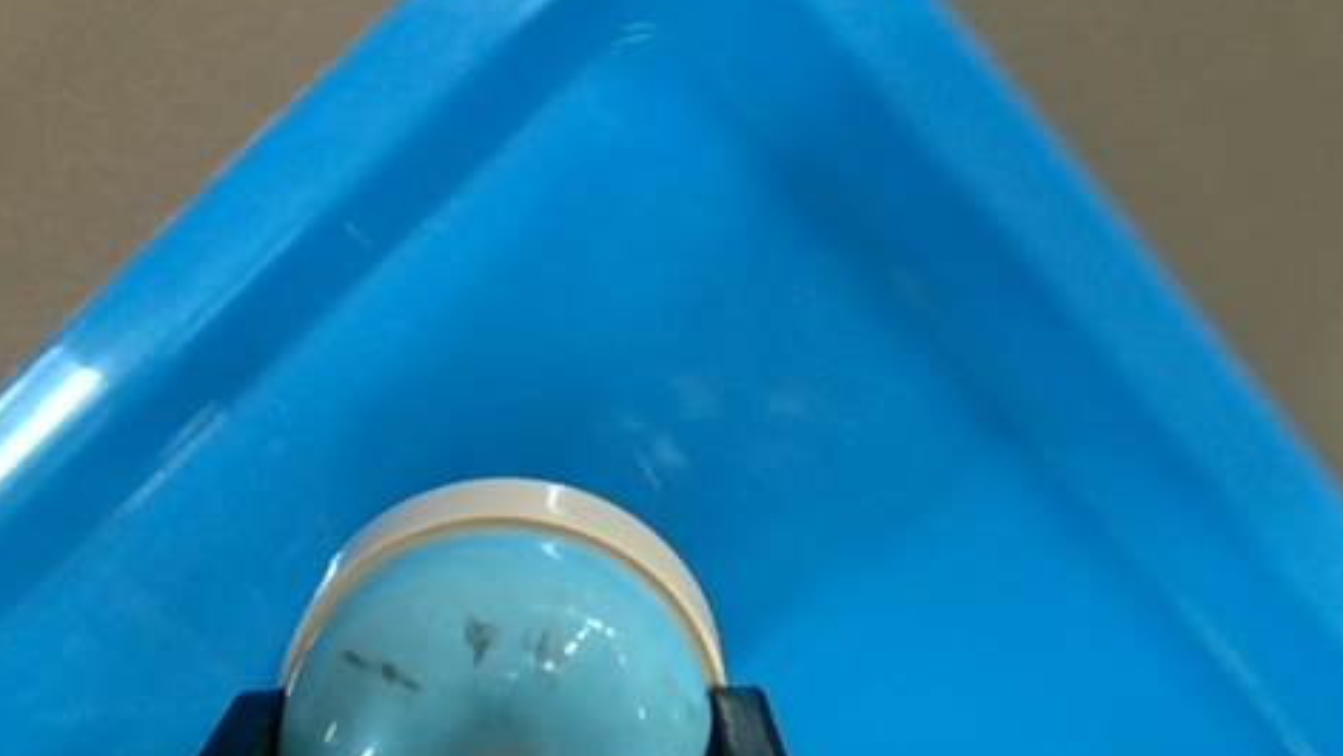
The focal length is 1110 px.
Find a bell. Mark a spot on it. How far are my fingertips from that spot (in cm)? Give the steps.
Where the fingertips would meet: pixel (498, 737), depth ≈ 16.4 cm
Bell: pixel (486, 743), depth ≈ 12.8 cm
Ahead = object depth - fingertip depth = 12.8 - 16.4 = -3.6 cm
Right of the fingertips ≈ 0.1 cm
Down from the fingertips ≈ -1.3 cm
Straight-line distance = √(ahead² + right² + down²) = √((-3.6)² + 0.1² + (-1.3)²) = 3.8 cm
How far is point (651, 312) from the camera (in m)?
0.189
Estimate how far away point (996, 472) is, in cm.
19.7
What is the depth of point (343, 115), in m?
0.151
